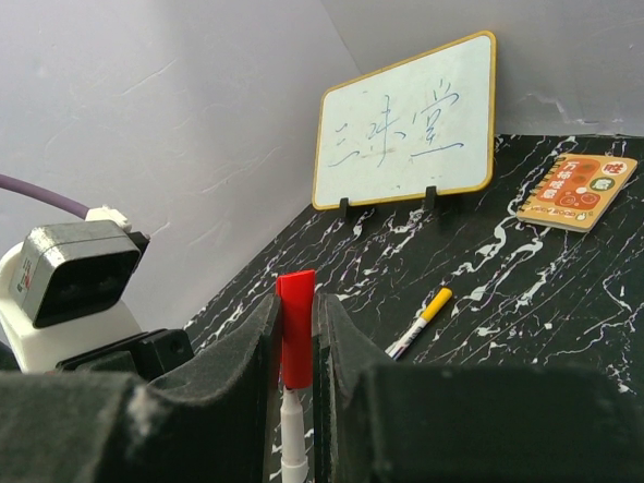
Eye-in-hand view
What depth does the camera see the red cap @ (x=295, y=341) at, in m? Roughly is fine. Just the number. 0.15
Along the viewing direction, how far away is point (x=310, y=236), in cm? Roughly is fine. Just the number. 71
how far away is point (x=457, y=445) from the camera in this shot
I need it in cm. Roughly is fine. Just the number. 3
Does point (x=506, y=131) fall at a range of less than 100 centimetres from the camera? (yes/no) yes
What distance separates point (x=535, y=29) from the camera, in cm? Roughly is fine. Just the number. 50
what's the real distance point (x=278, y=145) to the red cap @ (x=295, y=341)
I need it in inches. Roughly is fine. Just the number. 26
